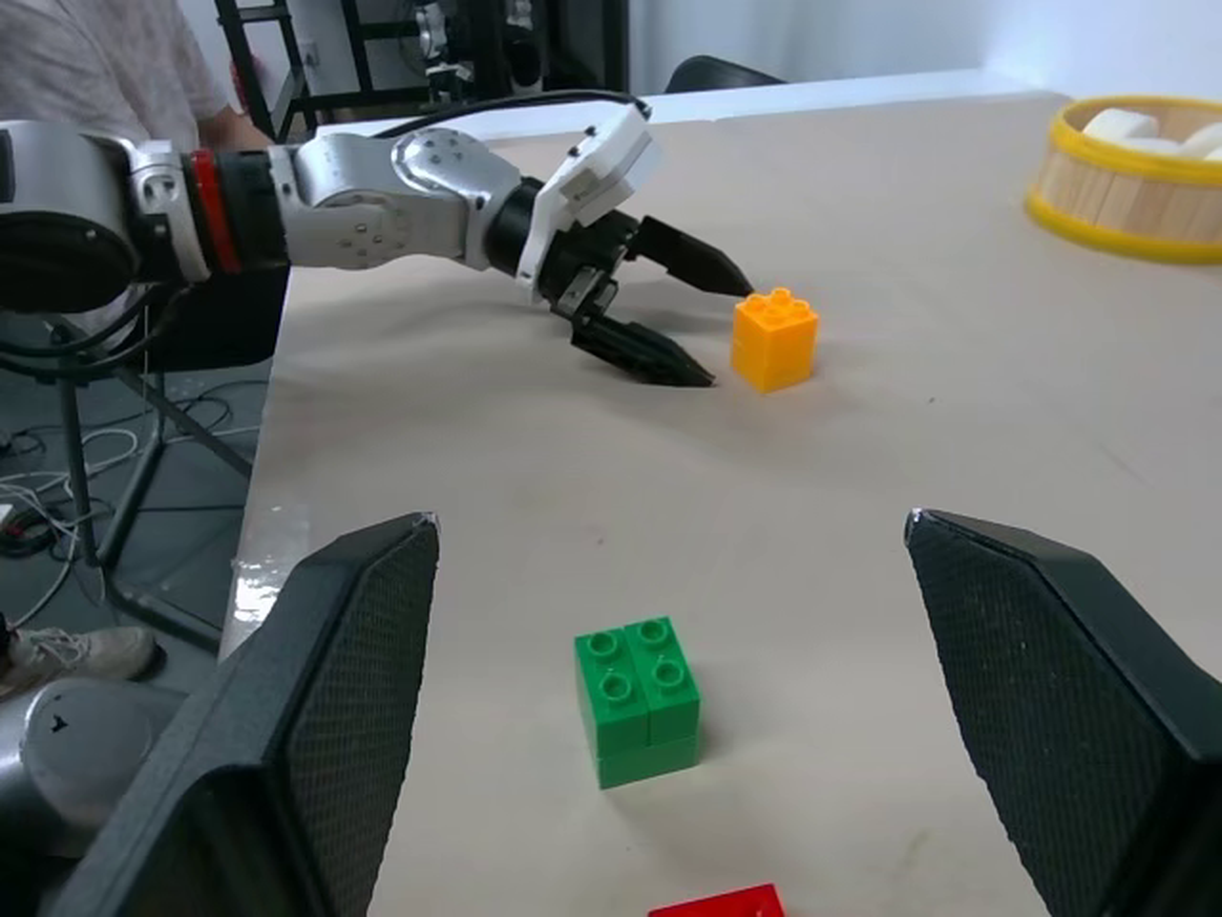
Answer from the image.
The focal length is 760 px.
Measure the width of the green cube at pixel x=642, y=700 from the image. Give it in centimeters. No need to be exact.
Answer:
About 3 centimeters across.
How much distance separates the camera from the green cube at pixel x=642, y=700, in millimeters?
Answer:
Approximately 212 millimeters.
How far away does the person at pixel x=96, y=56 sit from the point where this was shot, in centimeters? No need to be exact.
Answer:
I'd estimate 82 centimeters.
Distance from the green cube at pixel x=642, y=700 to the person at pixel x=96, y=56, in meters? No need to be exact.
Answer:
Best guess: 0.98 meters.
